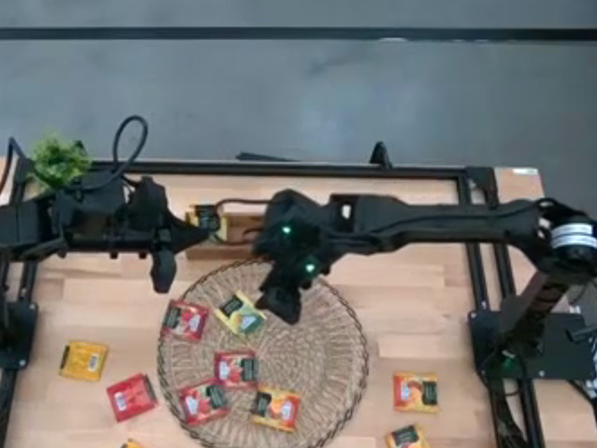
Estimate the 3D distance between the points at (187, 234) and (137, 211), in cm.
9.3
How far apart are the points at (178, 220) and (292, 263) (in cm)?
17.8
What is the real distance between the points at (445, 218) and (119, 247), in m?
0.43
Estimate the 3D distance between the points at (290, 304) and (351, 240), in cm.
13.7
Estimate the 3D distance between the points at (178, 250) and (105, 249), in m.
0.11
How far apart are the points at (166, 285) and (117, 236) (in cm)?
9.3
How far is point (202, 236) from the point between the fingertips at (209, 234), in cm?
1.8
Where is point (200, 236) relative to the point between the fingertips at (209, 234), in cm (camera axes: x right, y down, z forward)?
-1.2, 0.3, -1.7
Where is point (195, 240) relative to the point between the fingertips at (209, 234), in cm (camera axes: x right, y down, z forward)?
-2.0, 0.9, -1.8
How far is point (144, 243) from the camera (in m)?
0.79
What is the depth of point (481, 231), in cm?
69.1
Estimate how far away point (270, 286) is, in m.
0.83
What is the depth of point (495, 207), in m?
0.69
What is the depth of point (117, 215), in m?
0.78
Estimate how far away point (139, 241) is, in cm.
78.7
